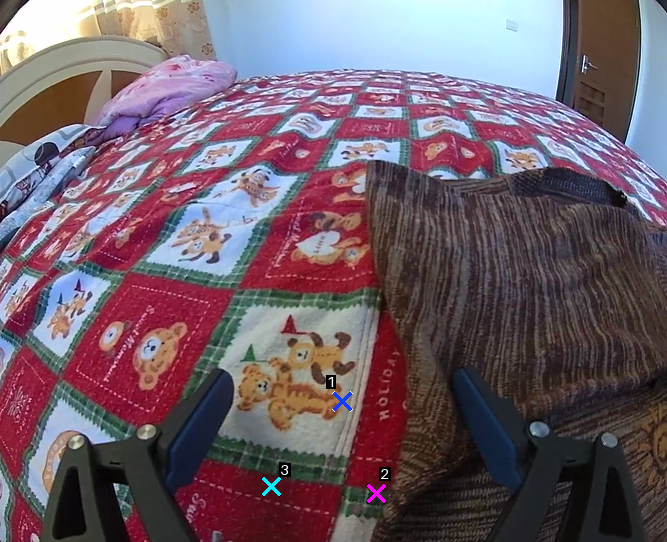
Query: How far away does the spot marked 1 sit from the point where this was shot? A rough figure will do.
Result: 11 cm
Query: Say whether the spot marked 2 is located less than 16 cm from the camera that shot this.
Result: yes
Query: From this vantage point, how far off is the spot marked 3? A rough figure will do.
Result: 8 cm
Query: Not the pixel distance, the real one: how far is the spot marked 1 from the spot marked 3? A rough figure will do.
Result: 5 cm
